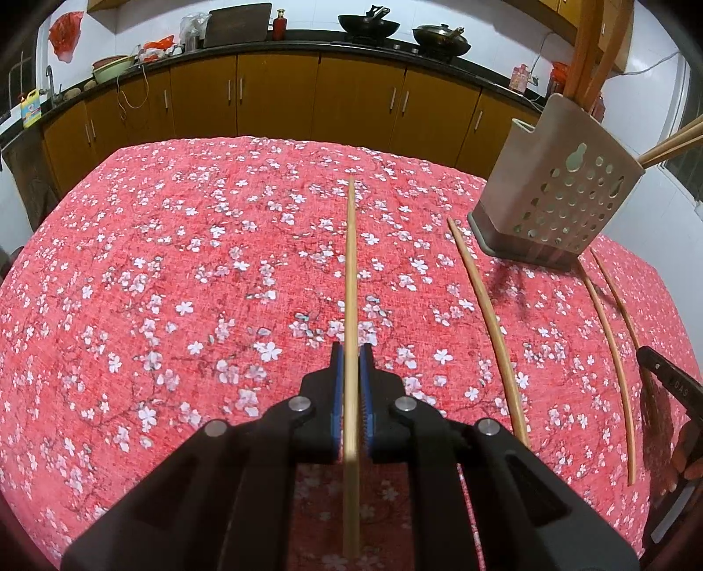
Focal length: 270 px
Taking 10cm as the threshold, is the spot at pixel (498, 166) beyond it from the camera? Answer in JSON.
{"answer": true}
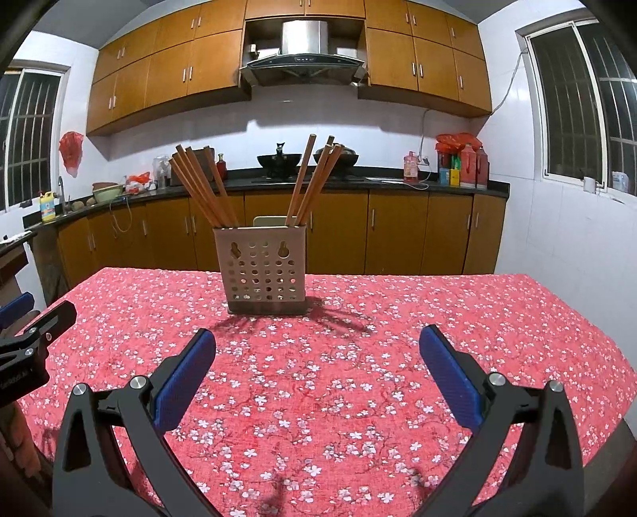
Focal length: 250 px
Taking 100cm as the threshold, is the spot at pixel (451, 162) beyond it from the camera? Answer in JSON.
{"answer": true}
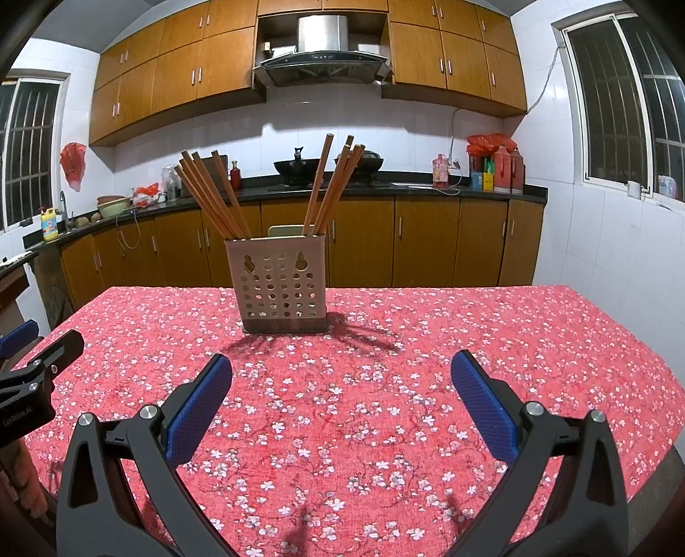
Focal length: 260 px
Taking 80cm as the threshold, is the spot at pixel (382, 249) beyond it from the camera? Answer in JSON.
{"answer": true}
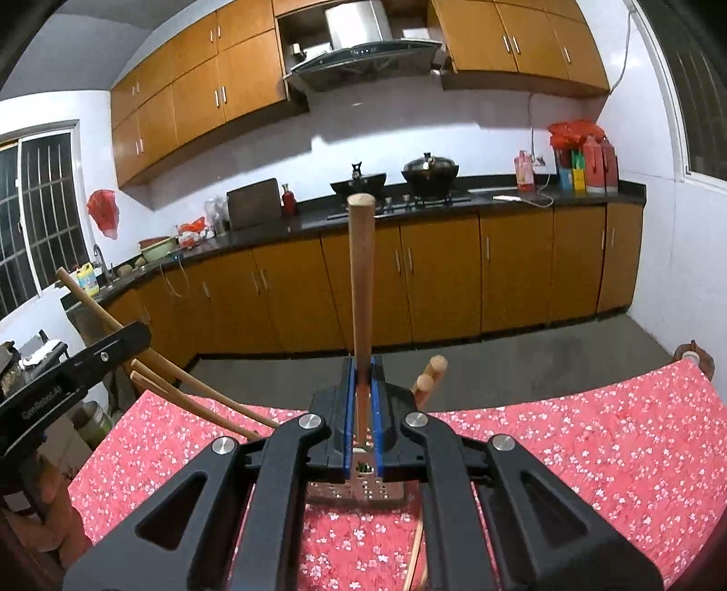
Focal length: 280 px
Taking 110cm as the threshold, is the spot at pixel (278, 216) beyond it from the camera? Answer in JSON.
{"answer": true}
